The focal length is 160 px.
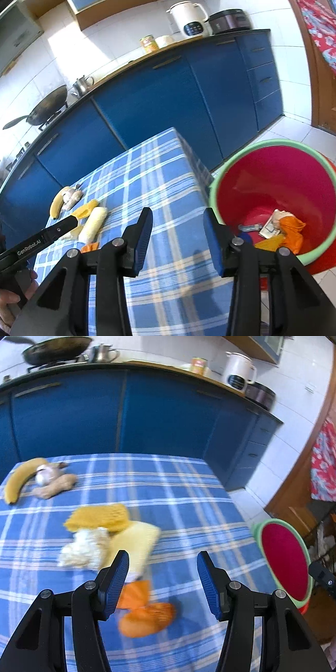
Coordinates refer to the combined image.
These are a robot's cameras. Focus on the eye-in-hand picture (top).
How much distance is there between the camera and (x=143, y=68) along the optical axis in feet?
1.924

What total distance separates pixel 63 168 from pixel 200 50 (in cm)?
87.5

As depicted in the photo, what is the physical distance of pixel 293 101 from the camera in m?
0.899

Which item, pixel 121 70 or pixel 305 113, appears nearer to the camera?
pixel 121 70

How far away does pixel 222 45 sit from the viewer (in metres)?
0.640

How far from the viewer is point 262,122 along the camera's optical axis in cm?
100.6

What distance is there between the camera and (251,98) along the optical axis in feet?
2.848

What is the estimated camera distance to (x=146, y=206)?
0.280 meters

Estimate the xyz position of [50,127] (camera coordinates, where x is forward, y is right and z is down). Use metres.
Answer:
(0.537, -0.514, -0.179)

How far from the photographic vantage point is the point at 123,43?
0.863 meters

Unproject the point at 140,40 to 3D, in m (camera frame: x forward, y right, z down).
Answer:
(0.632, -0.157, -0.674)

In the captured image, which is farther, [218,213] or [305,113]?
[305,113]

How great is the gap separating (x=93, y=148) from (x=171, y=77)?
48.0cm

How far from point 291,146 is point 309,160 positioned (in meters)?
0.049

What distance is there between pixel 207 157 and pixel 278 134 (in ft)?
2.026

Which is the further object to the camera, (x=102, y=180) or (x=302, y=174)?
(x=102, y=180)

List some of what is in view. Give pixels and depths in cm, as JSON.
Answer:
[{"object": "red bin", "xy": [277, 181], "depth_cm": 31.0}]

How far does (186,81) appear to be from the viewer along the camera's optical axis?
68.2cm
